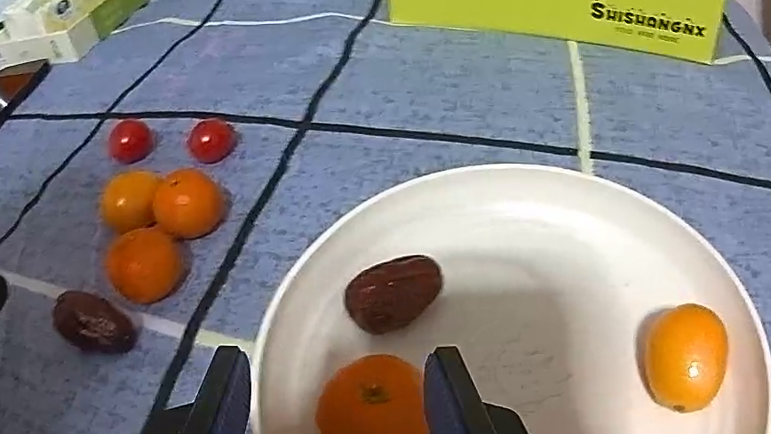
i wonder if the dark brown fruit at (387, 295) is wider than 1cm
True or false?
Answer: True
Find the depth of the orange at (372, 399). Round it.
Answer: 16cm
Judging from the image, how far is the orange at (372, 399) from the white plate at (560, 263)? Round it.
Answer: 11cm
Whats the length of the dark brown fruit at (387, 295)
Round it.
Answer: 4cm
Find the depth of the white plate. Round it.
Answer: 22cm
